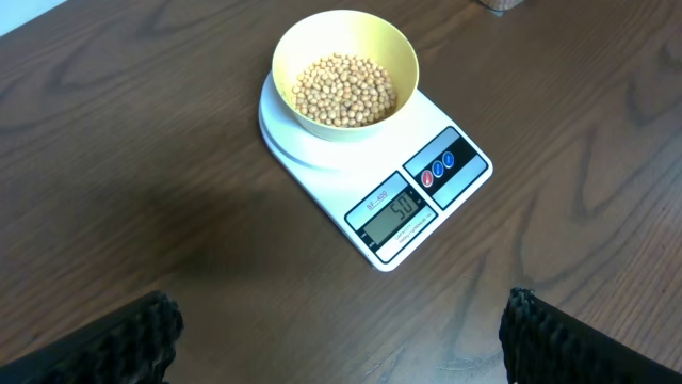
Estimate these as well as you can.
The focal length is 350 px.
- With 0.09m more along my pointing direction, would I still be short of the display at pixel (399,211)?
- yes
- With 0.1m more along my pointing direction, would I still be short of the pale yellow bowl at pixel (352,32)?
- yes
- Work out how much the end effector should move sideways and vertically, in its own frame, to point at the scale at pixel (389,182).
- In the gripper frame, pointing the fingers straight at the scale at pixel (389,182) calls for a shift of 0.041m right and 0.057m down.
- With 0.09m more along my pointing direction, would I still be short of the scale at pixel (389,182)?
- yes
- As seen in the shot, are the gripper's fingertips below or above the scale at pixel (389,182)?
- The gripper's fingertips appear below the scale at pixel (389,182) in the shot.
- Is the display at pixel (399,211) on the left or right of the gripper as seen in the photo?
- My answer: right.
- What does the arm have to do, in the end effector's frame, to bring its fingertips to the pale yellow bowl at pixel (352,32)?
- It's 0.007m right, 0.065m up and 0.273m forward.
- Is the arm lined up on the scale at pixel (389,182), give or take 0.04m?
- no
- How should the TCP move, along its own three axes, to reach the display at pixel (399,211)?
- Move the gripper 0.049m right, 0.077m down and 0.196m forward.
